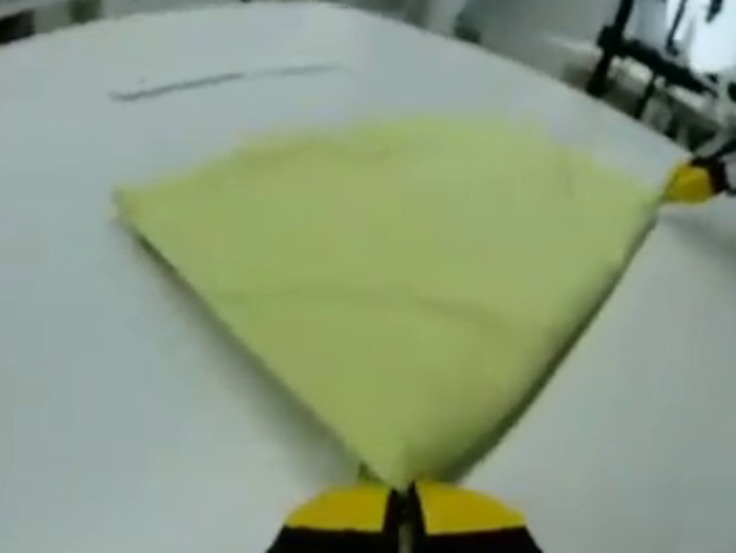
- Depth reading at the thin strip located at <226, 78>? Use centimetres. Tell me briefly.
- The thin strip located at <226, 78> sits about 39.8 cm away.
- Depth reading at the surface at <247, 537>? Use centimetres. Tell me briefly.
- The surface at <247, 537> sits about 10.5 cm away.
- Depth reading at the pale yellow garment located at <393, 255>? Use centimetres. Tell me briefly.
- The pale yellow garment located at <393, 255> sits about 20.3 cm away.
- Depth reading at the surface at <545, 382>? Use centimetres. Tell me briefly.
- The surface at <545, 382> sits about 16.6 cm away.
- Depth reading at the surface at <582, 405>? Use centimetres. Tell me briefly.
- The surface at <582, 405> sits about 15.8 cm away.
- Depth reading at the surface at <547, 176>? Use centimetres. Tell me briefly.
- The surface at <547, 176> sits about 32.1 cm away.
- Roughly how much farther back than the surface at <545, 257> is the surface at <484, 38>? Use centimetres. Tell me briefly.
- Estimated 322.1 cm.
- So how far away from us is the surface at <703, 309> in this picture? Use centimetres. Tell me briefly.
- 23.0 cm.
